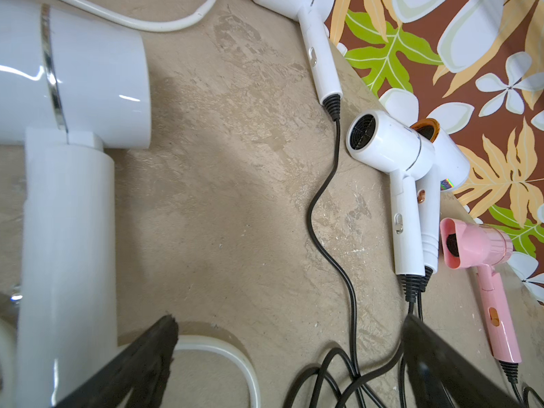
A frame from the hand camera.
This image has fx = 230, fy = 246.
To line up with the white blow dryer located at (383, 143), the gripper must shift right.
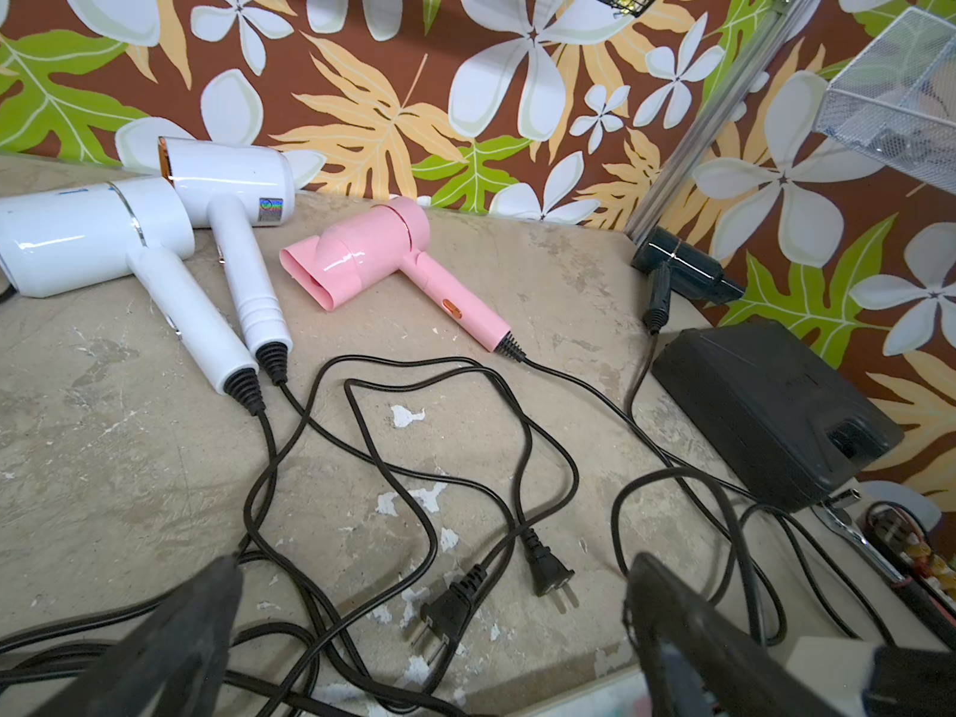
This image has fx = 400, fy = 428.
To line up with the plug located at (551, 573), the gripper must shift right.
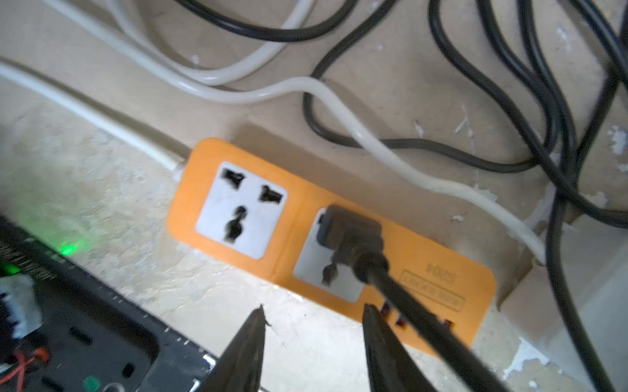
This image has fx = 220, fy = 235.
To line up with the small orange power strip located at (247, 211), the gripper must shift left.
